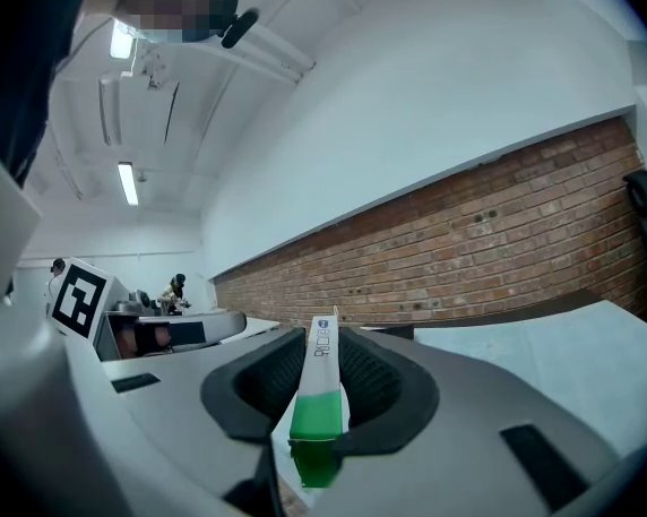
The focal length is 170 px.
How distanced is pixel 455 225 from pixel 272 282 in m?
1.592

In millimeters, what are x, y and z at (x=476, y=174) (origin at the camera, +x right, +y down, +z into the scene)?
(690, -363, 556)

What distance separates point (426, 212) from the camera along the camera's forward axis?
0.738m

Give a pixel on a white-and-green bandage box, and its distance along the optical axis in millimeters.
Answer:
(319,393), 83 millimeters

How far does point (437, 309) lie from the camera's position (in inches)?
29.26

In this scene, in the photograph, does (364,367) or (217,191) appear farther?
(217,191)

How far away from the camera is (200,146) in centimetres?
180.9

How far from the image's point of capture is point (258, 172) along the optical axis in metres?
1.509

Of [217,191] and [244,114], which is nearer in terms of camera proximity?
[244,114]

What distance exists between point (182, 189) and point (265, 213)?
8.823ft

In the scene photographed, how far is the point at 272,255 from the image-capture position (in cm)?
166.3

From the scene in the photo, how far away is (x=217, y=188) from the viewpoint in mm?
2495

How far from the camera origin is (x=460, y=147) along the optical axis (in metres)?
0.490

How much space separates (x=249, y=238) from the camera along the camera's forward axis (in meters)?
1.705

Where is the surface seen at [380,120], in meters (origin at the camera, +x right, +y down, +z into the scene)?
(0.292, -0.700, 0.690)

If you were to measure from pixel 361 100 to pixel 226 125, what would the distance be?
185.1 cm

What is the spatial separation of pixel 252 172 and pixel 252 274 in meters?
1.173

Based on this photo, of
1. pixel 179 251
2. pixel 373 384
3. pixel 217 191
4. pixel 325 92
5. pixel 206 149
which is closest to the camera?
pixel 373 384
